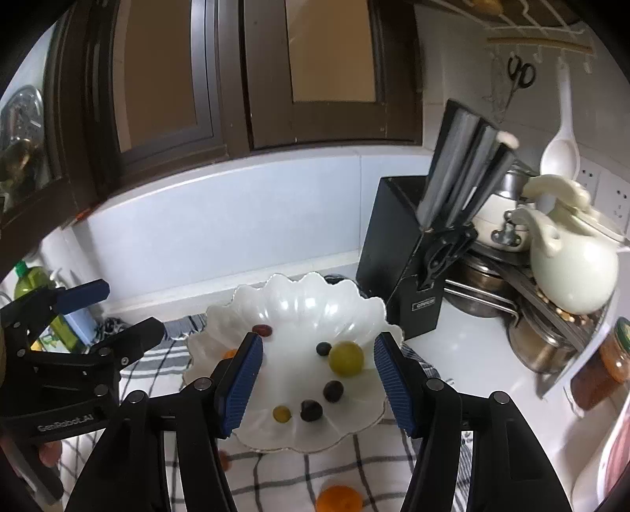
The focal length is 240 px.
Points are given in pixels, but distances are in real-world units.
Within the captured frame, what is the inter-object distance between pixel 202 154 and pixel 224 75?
0.165 metres

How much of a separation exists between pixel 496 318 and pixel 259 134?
54.0cm

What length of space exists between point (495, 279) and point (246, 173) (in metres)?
0.426

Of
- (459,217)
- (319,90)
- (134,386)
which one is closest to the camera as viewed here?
(459,217)

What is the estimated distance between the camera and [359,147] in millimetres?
398

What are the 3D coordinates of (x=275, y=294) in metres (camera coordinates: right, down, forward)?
(-0.070, 0.037, 0.388)

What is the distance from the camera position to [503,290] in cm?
31.6

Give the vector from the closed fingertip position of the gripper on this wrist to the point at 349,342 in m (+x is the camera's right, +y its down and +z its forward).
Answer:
(0.039, 0.055, 0.170)

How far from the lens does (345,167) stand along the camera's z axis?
1.217 ft

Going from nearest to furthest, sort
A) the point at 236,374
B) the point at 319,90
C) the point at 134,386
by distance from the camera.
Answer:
the point at 236,374 → the point at 134,386 → the point at 319,90

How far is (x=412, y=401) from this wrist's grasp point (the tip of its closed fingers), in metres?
0.068

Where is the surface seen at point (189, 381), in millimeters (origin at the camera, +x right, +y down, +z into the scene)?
(-153, 130, 236)

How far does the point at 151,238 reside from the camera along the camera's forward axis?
338 millimetres

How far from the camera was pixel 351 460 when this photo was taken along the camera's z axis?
0.694 ft

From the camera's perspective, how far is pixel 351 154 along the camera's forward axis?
363mm

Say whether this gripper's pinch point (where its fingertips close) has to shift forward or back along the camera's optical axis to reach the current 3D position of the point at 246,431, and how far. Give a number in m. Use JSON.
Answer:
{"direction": "forward", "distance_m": 0.085}

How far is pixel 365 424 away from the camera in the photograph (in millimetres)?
198

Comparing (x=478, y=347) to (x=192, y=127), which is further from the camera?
(x=192, y=127)

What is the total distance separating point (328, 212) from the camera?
409 mm

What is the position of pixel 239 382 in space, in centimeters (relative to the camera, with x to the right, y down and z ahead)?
(-3.0, 4.2, 8.2)

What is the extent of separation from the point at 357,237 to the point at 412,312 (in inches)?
7.41

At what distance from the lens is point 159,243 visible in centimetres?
34.7

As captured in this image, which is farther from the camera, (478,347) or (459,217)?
(478,347)

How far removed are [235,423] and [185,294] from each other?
1.307 feet

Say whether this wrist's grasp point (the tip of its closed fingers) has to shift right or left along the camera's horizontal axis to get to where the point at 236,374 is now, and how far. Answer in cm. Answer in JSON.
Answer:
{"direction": "left", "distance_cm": 3.2}

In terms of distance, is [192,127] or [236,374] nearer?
[236,374]

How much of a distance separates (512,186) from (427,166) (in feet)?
0.598
